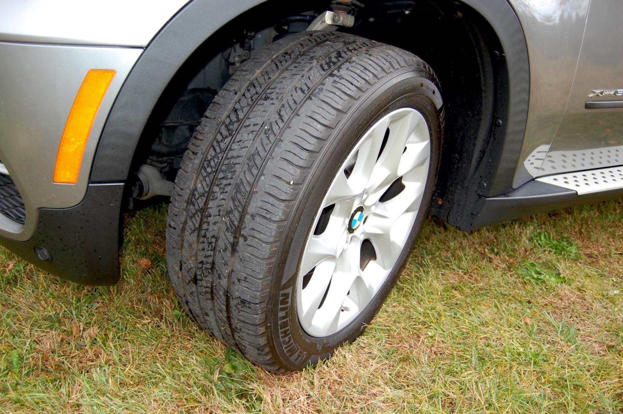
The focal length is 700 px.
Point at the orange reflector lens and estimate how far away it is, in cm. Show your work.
Pixel: (79, 124)
Edges: (59, 182), (99, 71)
Size in the image = √((99 − 59)² + (182 − 71)²) = 118 px
Physical size ≈ 18.8 cm
Distance = focal length × physical size / size in the image = 700 × 18.8 / 118 = 111.5 cm
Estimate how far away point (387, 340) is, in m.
1.652
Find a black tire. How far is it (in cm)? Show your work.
Pixel: (281, 186)
Edges: (214, 333), (350, 36)
Size in the image = √((350 − 214)² + (333 − 36)²) = 327 px
Physical size ≈ 60.3 cm
Distance = focal length × physical size / size in the image = 700 × 60.3 / 327 = 129.1 cm
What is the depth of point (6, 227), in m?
1.255
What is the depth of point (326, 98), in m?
1.265
